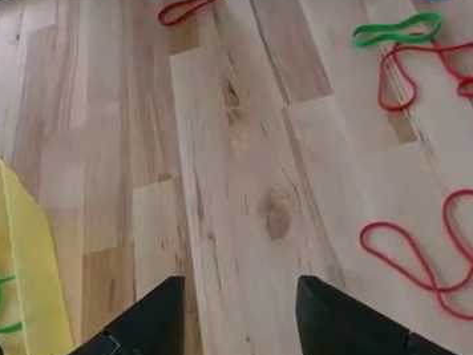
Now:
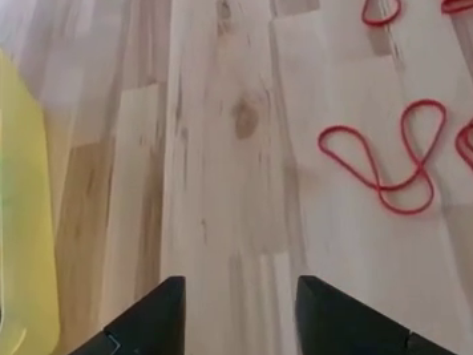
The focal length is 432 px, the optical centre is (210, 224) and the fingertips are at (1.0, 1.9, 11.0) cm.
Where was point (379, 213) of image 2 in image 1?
[441, 318]
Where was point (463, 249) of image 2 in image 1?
out of view
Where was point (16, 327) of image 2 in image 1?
out of view
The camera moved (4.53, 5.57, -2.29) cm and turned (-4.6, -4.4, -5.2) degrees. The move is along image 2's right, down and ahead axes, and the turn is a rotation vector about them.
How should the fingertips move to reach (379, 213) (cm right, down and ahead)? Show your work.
Same point in image 1: (441, 318)
Lens distortion: small
With the camera's turn undone = (441, 318) rotated by (4.6, 4.4, 5.2) degrees = (473, 308)
Shift in y = 308 − 213 = 95 px
Pixels from centre = 308 − 224 = 84 px
Depth = (focal length × move down − pixels from centre × move ahead) / shift = (432 × 5.57 − 84 × (-2.29)) / 95 = (2406.24 − (-192.36)) / 95 = 2598.6 / 95 = 27.4 cm
Right of the camera = (x − centre x) × depth / focal length = (379 − 210) × 27.4 / 432 = 10.7 cm
Down from the camera = (y − centre y) × depth / focal length = (213 − 224) × 27.4 / 432 = -0.7 cm
From the fingertips = (right, down, depth) − fingertips = (10.7, -0.7, 27.4) − (1.0, 1.9, 11.0) = (9.7, -2.6, 16.4) cm
If I closed now, would that point be between the fingertips? no
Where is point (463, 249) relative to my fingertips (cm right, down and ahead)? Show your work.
Same point in image 1: out of view, so can't triangulate
Estimated depth ≈ 24.6 cm
Right of the camera = (x − centre x) × depth / focal length = (463 − 210) × 24.6 / 432 = 14.4 cm
Down from the camera = (y − centre y) × depth / focal length = (249 − 224) × 24.6 / 432 = 1.4 cm
From the fingertips = (right, down, depth) − fingertips = (14.4, 1.4, 24.6) − (1.0, 1.9, 11.0) = (13.4, -0.5, 13.6) cm
If I closed now, would that point be between the fingertips? no
